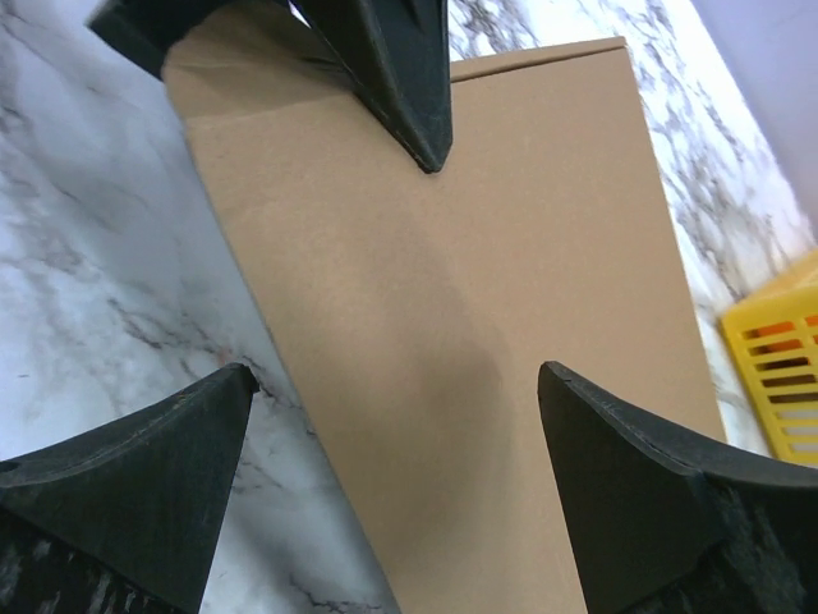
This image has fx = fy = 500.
<question>If the gripper were to line up with the yellow basket near (x=771, y=329), would it shift left or right? Tell me briefly.</question>
<answer>Right!</answer>
<question>how far ahead along the gripper direction is the yellow basket near (x=771, y=329)
Give it in mm. Answer in a sentence.</question>
<answer>That'd be 160 millimetres.</answer>
<question>How far forward, along the gripper's axis, is the cardboard near (x=418, y=294) from the tips of the jaws in mm? Tell me briefly.</question>
<answer>14 millimetres forward.</answer>
<question>What lateral offset do the fingertips have to make up to be aligned with the cardboard near (x=418, y=294) in mm? Tell me briefly.</question>
<answer>8 millimetres to the right, roughly.</answer>
